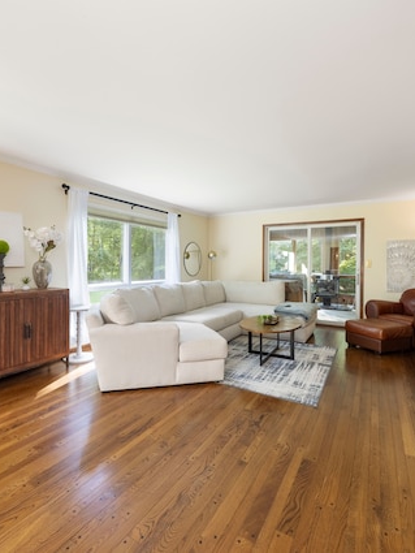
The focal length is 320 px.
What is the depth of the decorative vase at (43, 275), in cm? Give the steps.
Edges: (42, 258), (42, 289)
True size ≈ 34.6 cm
Apparent size = 289 - 258 = 31 px
Distance from the camera = focal length · true size / apparent size = 320 · 34.6 / 31 = 357.2 cm
